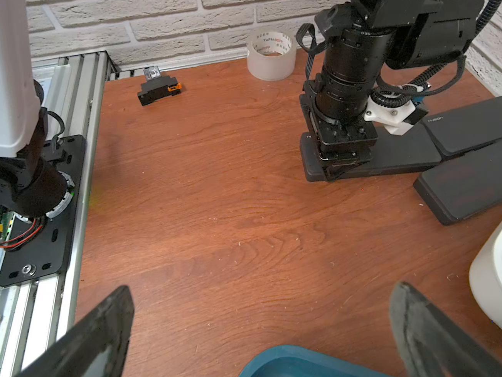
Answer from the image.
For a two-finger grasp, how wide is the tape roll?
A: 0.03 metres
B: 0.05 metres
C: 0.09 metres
C: 0.09 metres
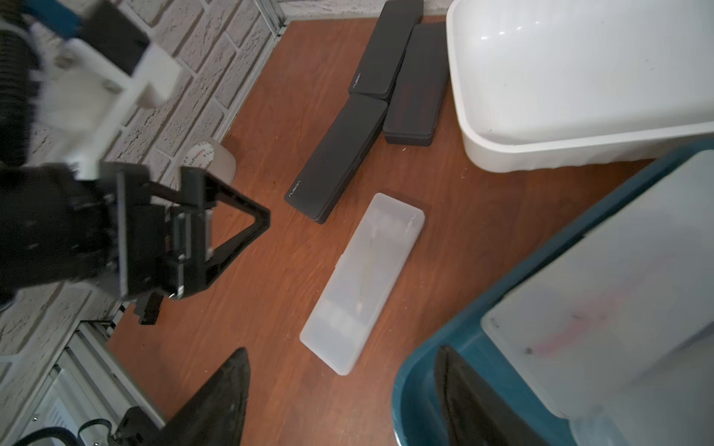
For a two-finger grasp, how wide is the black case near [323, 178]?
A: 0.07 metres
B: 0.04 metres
A: 0.07 metres
